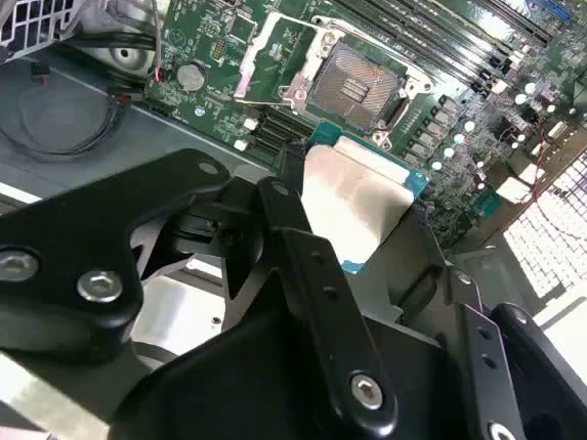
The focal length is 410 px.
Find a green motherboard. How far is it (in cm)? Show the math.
Location: (444, 71)
Opposite edges: (167, 111), (571, 111)
Size in the image = 571 - 167 = 404 px
Actual size ≈ 31.5 cm
Distance from the camera = focal length · actual size / size in the image = 410 · 31.5 / 404 = 32.0 cm
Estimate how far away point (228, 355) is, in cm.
6.7
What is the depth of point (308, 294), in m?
0.08
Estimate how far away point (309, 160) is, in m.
0.15
